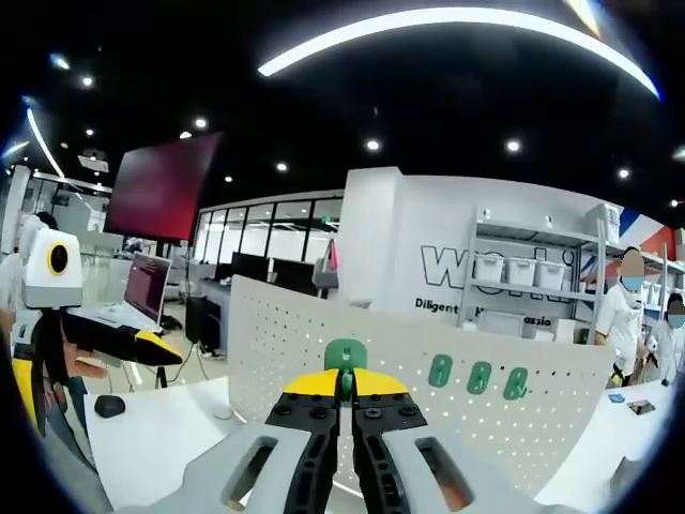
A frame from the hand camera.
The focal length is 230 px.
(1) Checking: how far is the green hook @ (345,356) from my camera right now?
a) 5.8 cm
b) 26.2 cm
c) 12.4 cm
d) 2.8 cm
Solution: c
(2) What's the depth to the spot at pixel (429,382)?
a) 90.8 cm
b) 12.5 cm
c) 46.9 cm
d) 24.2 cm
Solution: d
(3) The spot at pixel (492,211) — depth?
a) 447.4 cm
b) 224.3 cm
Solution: b
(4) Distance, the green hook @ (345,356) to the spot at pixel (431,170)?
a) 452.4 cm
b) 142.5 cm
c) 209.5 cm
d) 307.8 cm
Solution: d
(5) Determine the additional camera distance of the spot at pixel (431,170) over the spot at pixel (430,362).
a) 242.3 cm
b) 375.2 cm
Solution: a
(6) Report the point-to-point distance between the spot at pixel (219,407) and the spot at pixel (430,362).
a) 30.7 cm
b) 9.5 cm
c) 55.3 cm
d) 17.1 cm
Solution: c
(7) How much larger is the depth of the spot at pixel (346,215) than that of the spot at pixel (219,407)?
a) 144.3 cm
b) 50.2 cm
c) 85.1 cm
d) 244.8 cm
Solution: d
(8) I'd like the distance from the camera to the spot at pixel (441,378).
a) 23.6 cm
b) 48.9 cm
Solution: a
